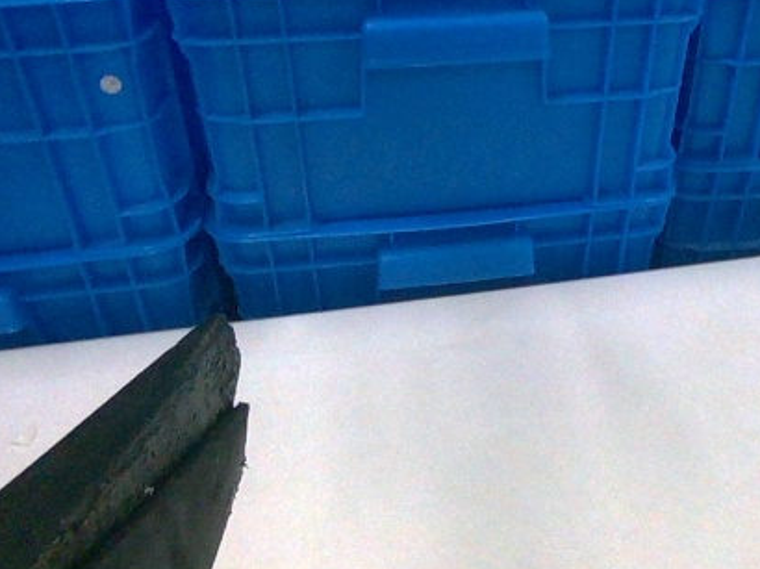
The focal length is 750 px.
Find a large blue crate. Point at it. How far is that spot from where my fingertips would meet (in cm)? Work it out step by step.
Where the fingertips would meet: pixel (553, 345), depth ≈ 10.0 cm
Large blue crate: pixel (349, 264), depth ≈ 48.7 cm
Forward = object depth - fingertip depth = 48.7 - 10.0 = 38.7 cm
Right of the fingertips ≈ -9.9 cm
Down from the fingertips ≈ 3.5 cm
Distance = √(forward² + right² + down²) = √(38.7² + (-9.9)² + 3.5²) = 40.1 cm
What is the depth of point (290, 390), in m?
0.42
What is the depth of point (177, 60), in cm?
43.7
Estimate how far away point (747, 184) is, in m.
0.56
